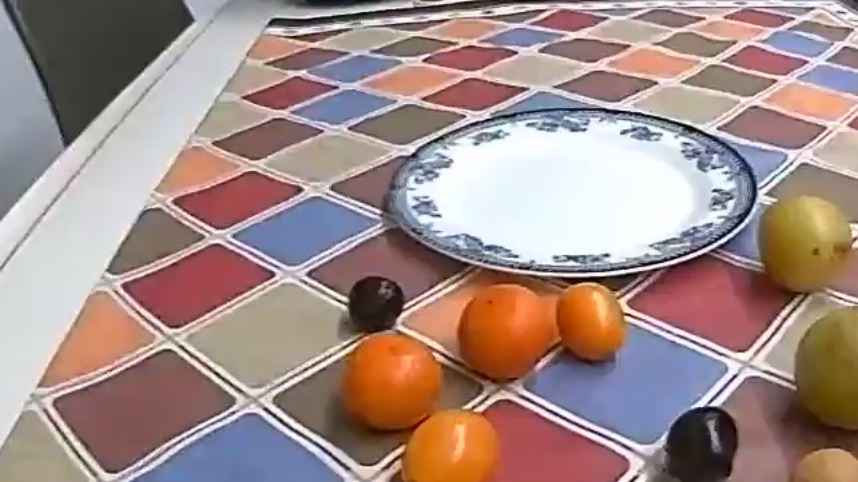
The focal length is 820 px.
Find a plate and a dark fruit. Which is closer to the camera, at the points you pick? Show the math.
Plate: at (532, 191), depth ≈ 49.0 cm
Dark fruit: at (703, 438), depth ≈ 27.3 cm
Depths: 27.3 < 49.0
Closer: dark fruit
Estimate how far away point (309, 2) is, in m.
1.031
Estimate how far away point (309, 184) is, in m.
0.544
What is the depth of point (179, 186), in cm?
56.9
